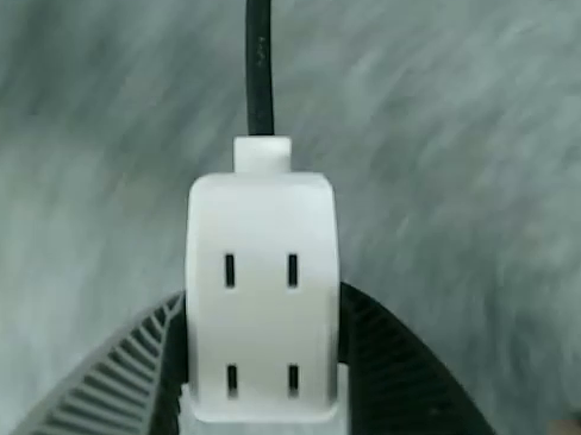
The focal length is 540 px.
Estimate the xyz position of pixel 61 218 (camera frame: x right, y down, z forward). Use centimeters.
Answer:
(-7.3, 0.0, 16.8)

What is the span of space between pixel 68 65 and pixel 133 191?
0.135ft

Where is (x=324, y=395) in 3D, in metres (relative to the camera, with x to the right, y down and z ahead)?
(0.007, 0.036, 0.110)

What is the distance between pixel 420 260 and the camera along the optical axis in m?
0.174

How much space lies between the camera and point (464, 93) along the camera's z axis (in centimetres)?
15.7

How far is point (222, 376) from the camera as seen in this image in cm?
11.0

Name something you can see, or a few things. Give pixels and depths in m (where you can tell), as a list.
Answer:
- white outlet socket (262,283): 0.107 m
- black cord (261,32)

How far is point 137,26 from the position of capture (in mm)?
150

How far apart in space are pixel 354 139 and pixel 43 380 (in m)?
0.137

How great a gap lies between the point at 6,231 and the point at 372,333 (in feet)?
0.412

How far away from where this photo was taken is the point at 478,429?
83 millimetres

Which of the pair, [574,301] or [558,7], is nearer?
[558,7]

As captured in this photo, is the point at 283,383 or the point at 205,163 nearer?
the point at 283,383

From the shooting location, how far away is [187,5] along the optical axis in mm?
148

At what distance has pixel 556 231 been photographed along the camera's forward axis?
0.171 m

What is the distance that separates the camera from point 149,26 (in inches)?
5.90

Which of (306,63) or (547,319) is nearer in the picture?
(306,63)

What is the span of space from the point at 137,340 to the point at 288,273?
0.106 ft
